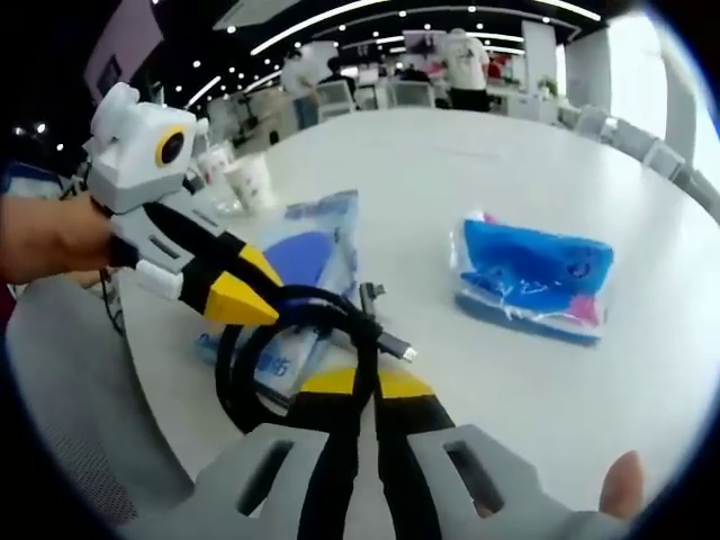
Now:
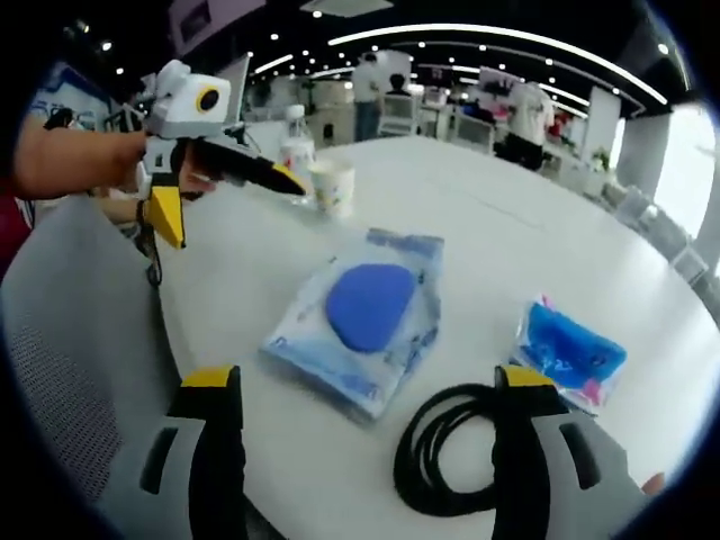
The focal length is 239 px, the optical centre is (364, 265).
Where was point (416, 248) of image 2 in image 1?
[331, 208]
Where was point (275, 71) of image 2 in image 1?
[208, 96]
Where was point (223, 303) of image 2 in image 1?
[169, 319]
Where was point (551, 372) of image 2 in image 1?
[517, 300]
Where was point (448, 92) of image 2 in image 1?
[380, 66]
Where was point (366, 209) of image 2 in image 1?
[290, 192]
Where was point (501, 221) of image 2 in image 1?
[435, 159]
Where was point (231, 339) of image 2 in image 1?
[175, 348]
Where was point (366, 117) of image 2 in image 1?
[305, 113]
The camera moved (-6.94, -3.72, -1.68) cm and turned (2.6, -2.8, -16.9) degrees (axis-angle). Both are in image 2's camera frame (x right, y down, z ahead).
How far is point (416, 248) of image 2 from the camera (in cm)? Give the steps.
Same point in image 1: (331, 208)
Lens distortion: small
Corrected for the turn = (331, 208) rotated by (-2.6, 2.8, 16.9) degrees = (359, 214)
Parallax in x = 359 - 416 = -57 px
Pixels from centre = 359 - 364 = -5 px
Depth = (focal length × move right - pixels from centre × move ahead) / parallax = (239 × (-6.94) - (-5) × (-1.68)) / (-57) = (-1658.66 - 8.4) / (-57) = -1667.06 / (-57) = 29.2 cm
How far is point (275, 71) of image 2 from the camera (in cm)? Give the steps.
Same point in image 1: (208, 96)
Lens distortion: too large to triangulate
Depth by eye ≈ 363.1 cm
